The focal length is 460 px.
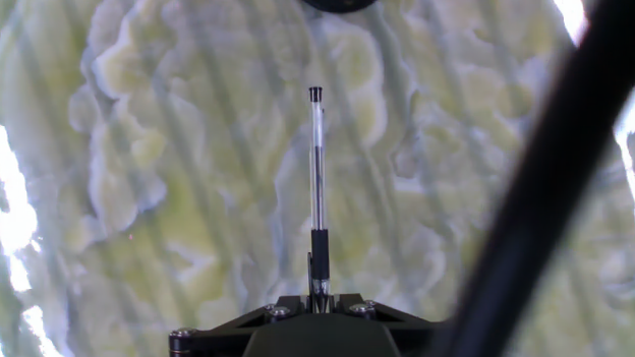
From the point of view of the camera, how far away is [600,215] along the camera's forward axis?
33.5 centimetres

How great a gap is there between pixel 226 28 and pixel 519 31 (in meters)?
0.208

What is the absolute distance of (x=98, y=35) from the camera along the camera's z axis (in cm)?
33.0

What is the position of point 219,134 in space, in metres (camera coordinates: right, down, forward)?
(-0.071, -0.032, 0.334)

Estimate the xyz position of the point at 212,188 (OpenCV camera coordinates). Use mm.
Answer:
(-77, 7, 336)

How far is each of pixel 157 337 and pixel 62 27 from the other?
9.16 inches

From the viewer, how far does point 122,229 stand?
338mm

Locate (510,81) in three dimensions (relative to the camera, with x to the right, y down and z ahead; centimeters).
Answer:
(13.8, -6.9, 33.1)

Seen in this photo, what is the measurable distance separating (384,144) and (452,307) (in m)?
0.131

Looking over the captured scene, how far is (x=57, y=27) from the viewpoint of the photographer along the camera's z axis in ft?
1.082

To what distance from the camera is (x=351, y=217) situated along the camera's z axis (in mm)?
337

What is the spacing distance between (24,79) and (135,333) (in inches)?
7.85

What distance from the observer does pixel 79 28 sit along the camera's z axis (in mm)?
330

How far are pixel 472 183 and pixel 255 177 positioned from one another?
0.158 metres

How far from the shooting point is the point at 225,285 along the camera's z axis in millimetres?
340

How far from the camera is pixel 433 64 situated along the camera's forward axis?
330mm

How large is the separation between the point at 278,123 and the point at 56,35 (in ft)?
0.552

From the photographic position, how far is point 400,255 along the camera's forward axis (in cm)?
33.8
